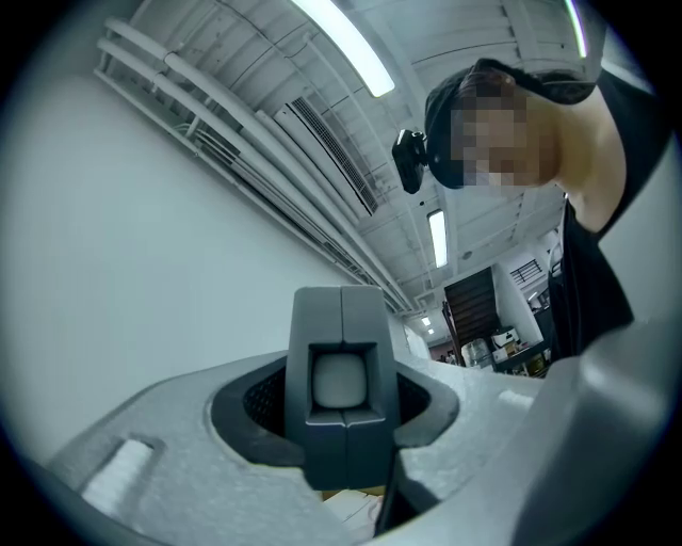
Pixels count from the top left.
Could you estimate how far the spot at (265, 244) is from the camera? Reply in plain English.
From the viewpoint of this photo, the spot at (265, 244) is 1.26 m away.
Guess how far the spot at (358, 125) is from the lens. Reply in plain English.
The spot at (358, 125) sits 1.14 m from the camera.
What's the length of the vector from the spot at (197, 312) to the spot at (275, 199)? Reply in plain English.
The actual distance between the spot at (197, 312) and the spot at (275, 199) is close to 1.16 m.
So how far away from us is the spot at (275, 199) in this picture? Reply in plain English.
The spot at (275, 199) has a depth from the camera of 1.39 m.
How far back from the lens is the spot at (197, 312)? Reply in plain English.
By my estimate, the spot at (197, 312) is 0.64 m from the camera.
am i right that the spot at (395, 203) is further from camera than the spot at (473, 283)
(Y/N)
N.
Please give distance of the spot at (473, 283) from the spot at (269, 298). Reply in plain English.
Taking depth into account, the spot at (473, 283) and the spot at (269, 298) are 4.27 m apart.
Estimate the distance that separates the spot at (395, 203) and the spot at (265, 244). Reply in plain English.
The spot at (265, 244) lies at a distance from the spot at (395, 203) of about 1.55 m.
